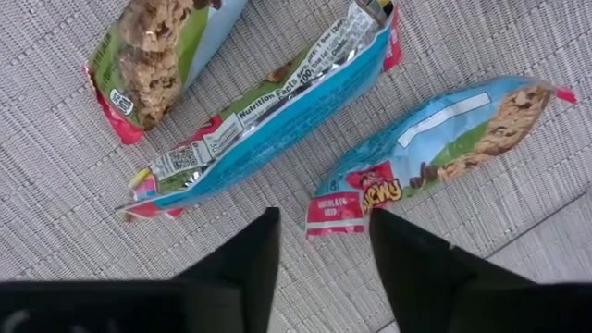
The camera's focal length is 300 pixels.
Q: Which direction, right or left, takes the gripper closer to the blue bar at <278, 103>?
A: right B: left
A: B
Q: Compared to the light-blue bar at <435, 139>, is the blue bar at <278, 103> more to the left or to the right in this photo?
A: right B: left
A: B
